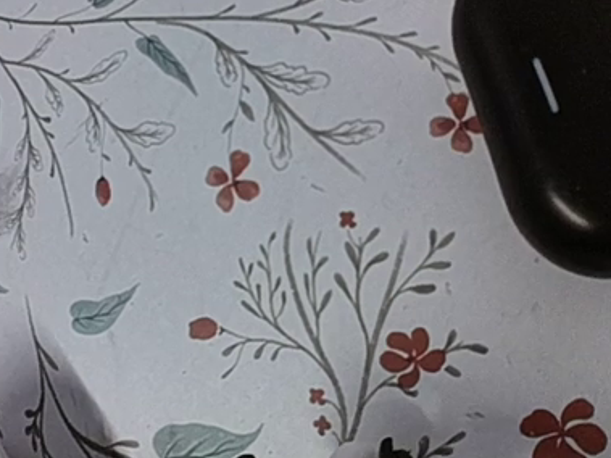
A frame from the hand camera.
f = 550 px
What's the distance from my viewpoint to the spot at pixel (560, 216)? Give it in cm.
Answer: Looks like 8.3 centimetres.
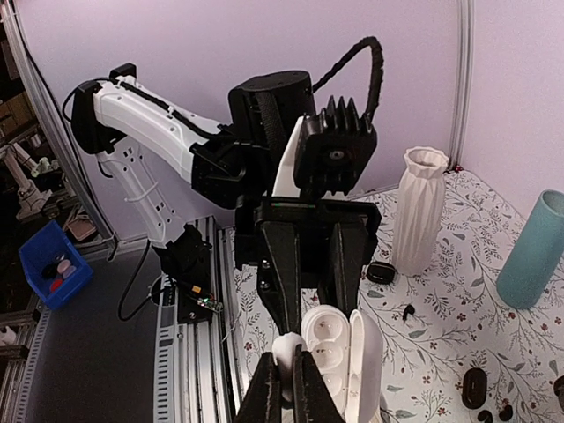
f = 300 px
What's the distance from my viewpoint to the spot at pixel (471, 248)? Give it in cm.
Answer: Looks like 55.6 centimetres.
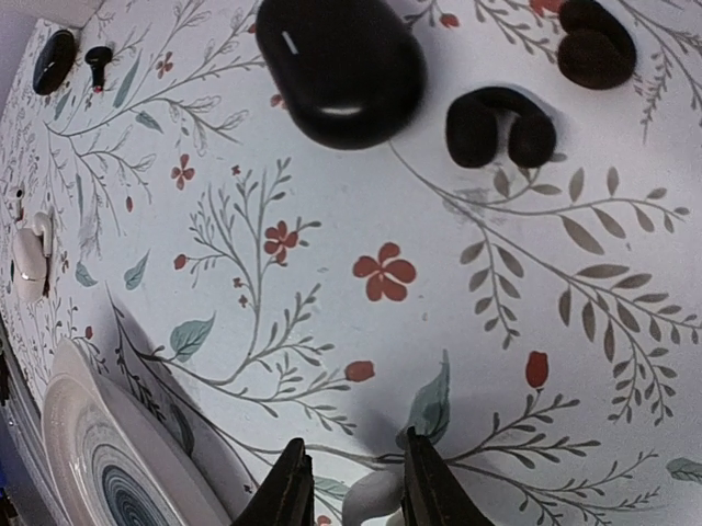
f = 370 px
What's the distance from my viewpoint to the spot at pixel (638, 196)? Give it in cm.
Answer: Looks like 7.2 centimetres.
